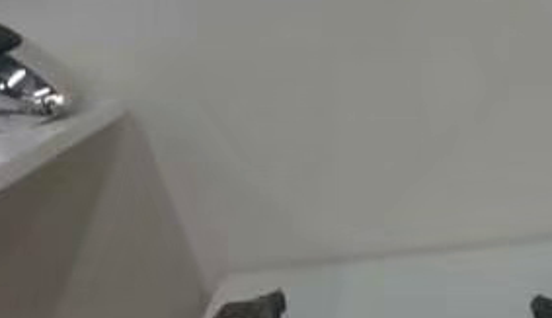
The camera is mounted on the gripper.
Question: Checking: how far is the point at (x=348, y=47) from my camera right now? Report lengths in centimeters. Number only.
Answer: 64.1

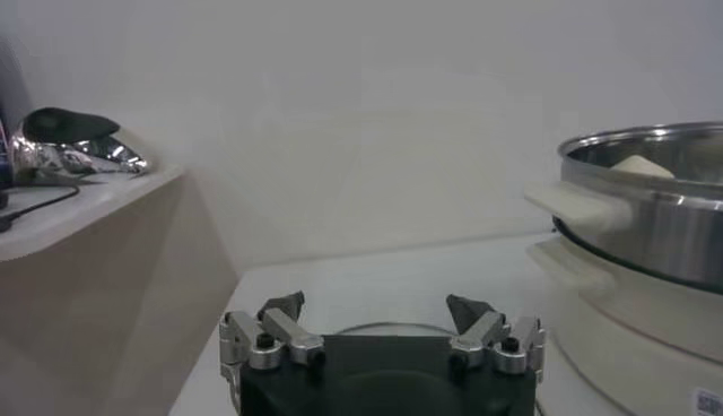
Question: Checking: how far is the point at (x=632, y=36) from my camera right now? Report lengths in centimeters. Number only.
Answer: 59.5

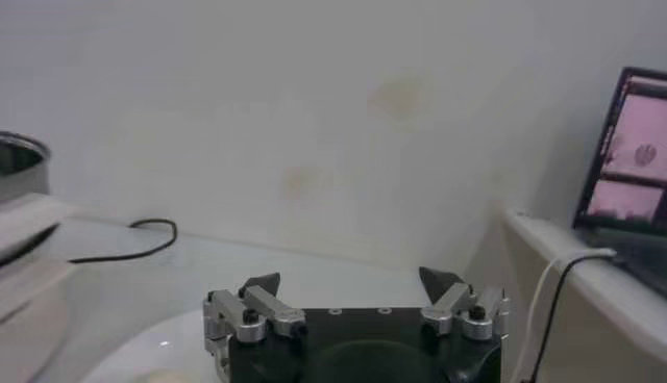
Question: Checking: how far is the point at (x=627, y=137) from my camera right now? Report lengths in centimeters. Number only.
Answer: 51.4

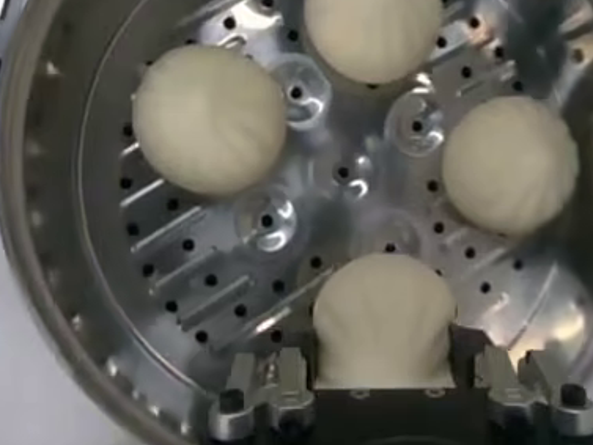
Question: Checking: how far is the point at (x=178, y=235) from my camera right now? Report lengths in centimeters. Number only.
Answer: 29.0

